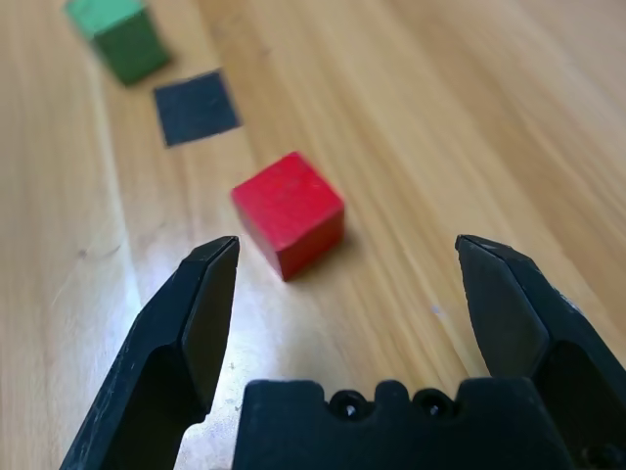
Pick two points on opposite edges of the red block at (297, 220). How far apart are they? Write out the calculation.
Actual size ≈ 5.2 cm
Endpoints: (263, 170), (321, 255)
Size in pixels = √((321 - 263)² + (255 - 170)²) = 103 px
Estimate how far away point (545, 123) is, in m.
0.241
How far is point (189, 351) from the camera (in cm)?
7.9
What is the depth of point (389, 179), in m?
0.223
